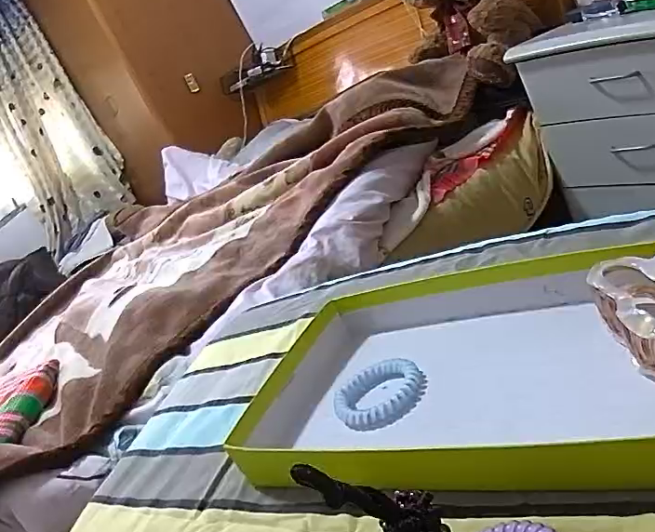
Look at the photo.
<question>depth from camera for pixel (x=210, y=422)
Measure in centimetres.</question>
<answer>42.4 centimetres</answer>
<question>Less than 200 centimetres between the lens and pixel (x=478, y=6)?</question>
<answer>yes</answer>
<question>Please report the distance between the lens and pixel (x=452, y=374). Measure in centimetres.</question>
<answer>32.2 centimetres</answer>
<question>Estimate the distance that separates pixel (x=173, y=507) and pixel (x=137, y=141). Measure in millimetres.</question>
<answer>2421 millimetres</answer>
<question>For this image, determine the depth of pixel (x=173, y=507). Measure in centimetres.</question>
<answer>34.8 centimetres</answer>
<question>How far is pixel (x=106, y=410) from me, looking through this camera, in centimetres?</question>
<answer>70.4 centimetres</answer>
